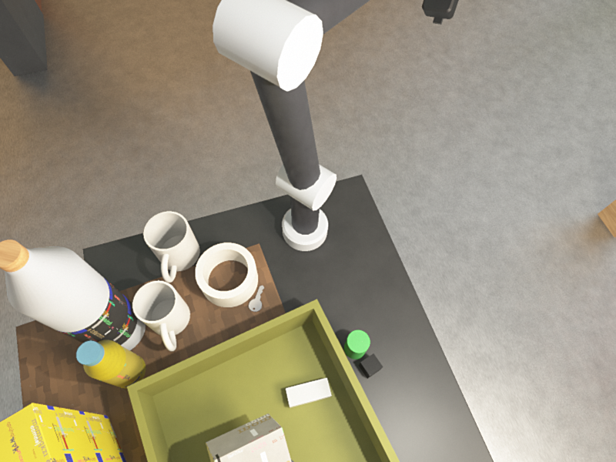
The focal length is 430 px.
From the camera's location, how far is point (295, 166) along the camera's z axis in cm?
55.3

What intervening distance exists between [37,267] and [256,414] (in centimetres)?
37.7

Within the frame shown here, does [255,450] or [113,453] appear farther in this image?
[113,453]

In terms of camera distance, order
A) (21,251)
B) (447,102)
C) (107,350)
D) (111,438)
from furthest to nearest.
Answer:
(447,102) → (111,438) → (107,350) → (21,251)

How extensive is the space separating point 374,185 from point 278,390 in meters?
1.31

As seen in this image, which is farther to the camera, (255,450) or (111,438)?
(111,438)

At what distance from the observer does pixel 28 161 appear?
6.198 ft

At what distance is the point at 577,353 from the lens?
5.094 feet

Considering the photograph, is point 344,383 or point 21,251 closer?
point 21,251

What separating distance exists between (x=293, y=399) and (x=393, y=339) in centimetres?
19.3

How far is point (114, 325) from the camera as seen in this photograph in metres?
0.61

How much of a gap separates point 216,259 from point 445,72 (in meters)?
1.88

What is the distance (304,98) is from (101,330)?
423mm

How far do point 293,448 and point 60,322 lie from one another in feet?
1.22

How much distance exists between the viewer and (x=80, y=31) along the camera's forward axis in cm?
227.0

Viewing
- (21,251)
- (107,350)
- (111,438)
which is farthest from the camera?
(111,438)

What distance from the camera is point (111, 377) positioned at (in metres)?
0.59

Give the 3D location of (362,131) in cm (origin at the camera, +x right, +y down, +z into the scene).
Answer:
(25.4, -46.6, 200.0)

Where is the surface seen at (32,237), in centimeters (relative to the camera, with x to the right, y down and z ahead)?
(-110.7, 2.6, 172.2)

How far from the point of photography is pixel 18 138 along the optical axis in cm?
194.3

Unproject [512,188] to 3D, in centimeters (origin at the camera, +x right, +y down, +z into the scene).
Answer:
(89.4, -18.7, 187.1)

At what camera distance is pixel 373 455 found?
636 mm

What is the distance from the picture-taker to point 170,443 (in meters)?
0.64
